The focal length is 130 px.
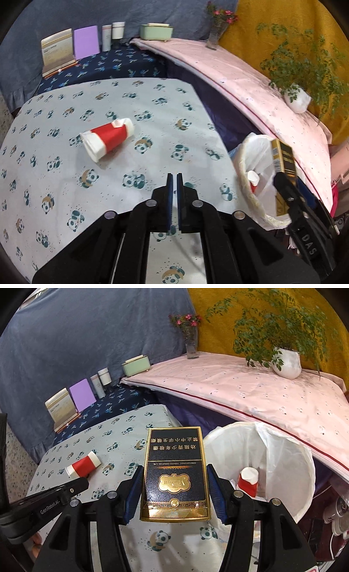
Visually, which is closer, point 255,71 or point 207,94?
point 207,94

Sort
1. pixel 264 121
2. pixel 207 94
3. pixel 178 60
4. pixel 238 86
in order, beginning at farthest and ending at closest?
pixel 207 94 → pixel 178 60 → pixel 238 86 → pixel 264 121

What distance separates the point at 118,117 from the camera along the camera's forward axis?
271mm

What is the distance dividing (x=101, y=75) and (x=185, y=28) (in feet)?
2.677

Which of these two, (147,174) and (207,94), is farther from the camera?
(207,94)

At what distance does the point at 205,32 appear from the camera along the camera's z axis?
0.880 meters

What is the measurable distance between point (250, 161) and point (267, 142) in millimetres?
92

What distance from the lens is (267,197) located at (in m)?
0.352

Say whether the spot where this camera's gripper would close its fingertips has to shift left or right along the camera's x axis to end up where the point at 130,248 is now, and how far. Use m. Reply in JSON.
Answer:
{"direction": "left", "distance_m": 0.019}

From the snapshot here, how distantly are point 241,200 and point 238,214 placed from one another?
173 mm

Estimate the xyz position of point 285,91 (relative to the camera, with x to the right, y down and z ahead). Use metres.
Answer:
(0.562, -0.255, 0.476)

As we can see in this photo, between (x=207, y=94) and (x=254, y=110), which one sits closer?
(x=254, y=110)

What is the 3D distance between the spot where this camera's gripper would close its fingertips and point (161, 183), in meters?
0.083

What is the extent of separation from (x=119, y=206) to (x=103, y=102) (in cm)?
25.2

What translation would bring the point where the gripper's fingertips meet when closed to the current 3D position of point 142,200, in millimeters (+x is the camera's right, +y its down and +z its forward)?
(-48, 53, 51)

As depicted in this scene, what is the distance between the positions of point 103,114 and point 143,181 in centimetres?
18.0

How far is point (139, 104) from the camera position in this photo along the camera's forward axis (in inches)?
12.09

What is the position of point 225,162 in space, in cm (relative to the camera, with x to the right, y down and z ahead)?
(9.8, 4.2, 24.8)

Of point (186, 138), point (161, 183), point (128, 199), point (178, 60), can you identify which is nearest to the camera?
point (128, 199)

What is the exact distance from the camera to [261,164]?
36.8 cm

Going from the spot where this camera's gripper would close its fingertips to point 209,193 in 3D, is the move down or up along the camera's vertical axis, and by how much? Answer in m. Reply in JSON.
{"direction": "down", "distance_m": 0.050}

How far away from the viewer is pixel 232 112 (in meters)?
0.536

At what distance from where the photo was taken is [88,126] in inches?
9.52

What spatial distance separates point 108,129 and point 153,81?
26.8 cm

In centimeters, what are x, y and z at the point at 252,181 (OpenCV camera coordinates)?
(25.2, 12.8, 37.2)

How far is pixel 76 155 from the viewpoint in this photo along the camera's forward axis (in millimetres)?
198

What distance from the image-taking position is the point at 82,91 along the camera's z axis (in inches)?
12.26
